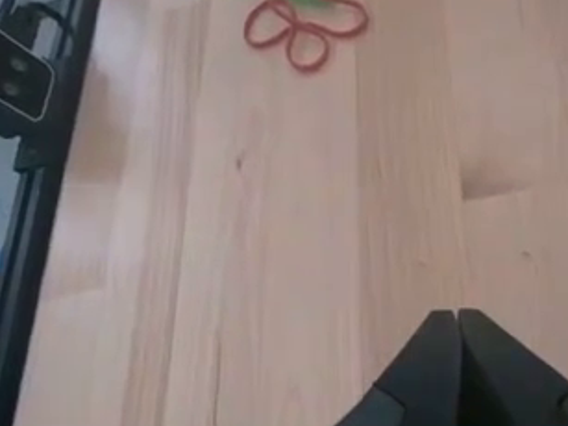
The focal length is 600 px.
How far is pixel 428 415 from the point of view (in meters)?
0.065

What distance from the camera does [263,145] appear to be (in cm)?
30.8

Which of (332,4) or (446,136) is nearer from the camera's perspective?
(446,136)

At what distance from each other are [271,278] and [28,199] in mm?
181

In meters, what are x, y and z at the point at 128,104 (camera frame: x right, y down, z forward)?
(-0.088, -0.062, 0.374)

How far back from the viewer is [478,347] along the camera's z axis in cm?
8.5

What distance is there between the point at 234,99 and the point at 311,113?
0.052 m

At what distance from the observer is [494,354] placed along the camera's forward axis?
0.082m

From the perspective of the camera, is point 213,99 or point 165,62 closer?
point 213,99

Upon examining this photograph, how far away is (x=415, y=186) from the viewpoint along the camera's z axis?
25.5 cm

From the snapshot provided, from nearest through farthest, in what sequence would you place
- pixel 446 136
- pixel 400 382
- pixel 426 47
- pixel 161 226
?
1. pixel 400 382
2. pixel 446 136
3. pixel 426 47
4. pixel 161 226

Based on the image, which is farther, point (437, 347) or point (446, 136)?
point (446, 136)

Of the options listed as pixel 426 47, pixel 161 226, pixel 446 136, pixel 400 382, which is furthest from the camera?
pixel 161 226

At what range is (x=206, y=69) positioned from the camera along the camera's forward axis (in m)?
0.355

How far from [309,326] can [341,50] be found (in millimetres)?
144

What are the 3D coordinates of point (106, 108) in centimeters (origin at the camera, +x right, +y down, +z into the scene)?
(-10.2, -6.1, 38.3)

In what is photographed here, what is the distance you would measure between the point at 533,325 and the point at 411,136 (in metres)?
0.103

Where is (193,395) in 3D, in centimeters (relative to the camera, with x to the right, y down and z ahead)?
(-3.8, 7.8, 26.4)

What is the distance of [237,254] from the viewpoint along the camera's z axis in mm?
286

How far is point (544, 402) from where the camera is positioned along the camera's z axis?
0.066 meters

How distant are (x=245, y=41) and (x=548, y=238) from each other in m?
0.207

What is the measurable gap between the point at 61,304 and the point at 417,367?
11.10 inches

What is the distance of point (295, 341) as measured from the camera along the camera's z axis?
0.251m
